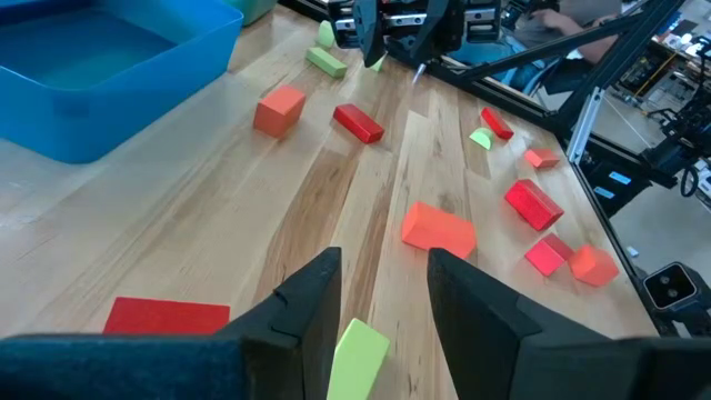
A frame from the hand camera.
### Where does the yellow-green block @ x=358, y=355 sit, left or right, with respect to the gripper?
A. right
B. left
B

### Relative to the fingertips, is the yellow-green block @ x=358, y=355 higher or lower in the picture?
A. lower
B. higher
A

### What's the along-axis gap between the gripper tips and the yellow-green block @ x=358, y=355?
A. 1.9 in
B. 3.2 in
B

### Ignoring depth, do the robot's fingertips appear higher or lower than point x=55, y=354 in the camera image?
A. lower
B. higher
B

